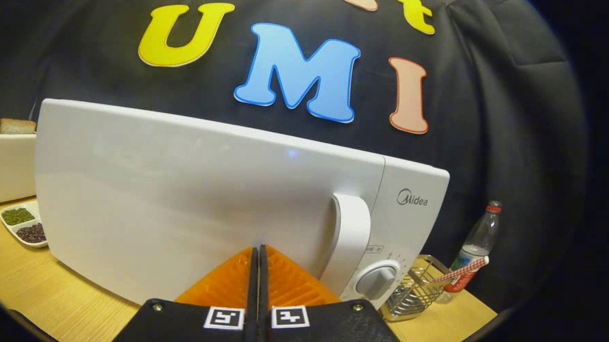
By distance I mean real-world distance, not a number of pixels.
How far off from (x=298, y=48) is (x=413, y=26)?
551mm

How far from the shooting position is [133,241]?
12.9 centimetres

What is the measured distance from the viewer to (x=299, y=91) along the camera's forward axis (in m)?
0.596

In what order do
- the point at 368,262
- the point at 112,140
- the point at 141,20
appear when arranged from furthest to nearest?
1. the point at 141,20
2. the point at 368,262
3. the point at 112,140

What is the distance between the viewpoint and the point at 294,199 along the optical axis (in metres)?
0.141

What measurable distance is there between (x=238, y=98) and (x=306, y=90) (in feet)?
0.634

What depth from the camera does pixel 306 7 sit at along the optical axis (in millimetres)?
580

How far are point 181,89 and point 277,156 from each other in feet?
1.896

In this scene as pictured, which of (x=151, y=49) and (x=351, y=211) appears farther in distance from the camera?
(x=151, y=49)

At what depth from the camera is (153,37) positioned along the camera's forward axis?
0.485 meters

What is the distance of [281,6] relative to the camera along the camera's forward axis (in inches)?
22.25

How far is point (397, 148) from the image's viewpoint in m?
0.651

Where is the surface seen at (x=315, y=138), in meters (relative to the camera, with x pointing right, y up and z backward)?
(0.032, 0.102, -0.616)

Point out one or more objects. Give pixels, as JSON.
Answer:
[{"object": "wooden table", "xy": [23, 287]}]

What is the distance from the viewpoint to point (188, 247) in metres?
0.137

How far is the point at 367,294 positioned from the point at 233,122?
55.5 cm

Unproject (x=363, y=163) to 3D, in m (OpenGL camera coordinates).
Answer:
(0.039, 0.005, -0.144)

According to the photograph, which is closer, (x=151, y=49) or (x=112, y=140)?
(x=112, y=140)
